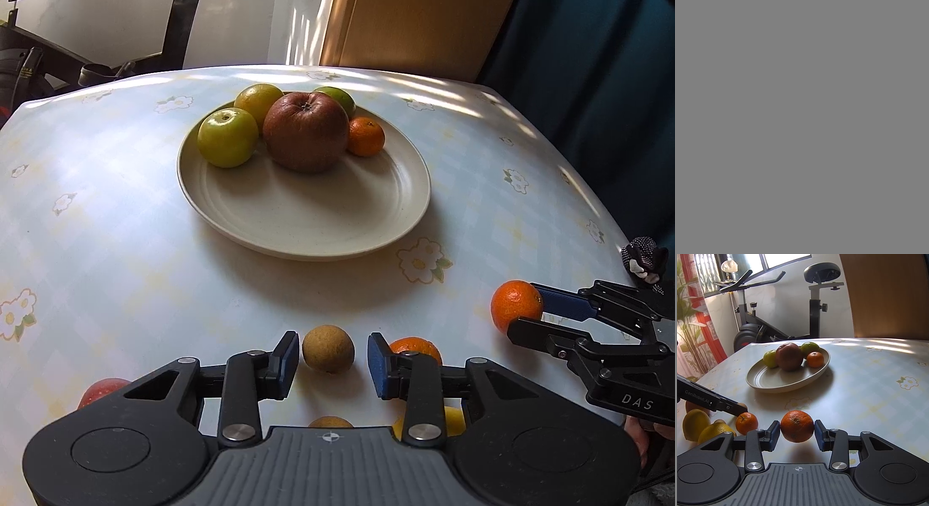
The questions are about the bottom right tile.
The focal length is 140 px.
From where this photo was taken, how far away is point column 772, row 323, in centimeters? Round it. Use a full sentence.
From where the picture was taken, point column 772, row 323 is about 129 centimeters away.
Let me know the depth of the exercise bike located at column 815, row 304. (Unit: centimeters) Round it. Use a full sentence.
The exercise bike located at column 815, row 304 has a depth from the camera of 78 centimeters.
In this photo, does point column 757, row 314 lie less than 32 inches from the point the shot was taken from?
No
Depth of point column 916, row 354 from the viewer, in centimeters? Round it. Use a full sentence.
Point column 916, row 354 has a depth from the camera of 29 centimeters.
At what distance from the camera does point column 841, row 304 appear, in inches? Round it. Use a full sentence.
Measured from the camera, point column 841, row 304 is 39 inches away.
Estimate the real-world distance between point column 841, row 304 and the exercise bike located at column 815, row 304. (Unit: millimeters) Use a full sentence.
The actual distance between point column 841, row 304 and the exercise bike located at column 815, row 304 is close to 321 millimeters.
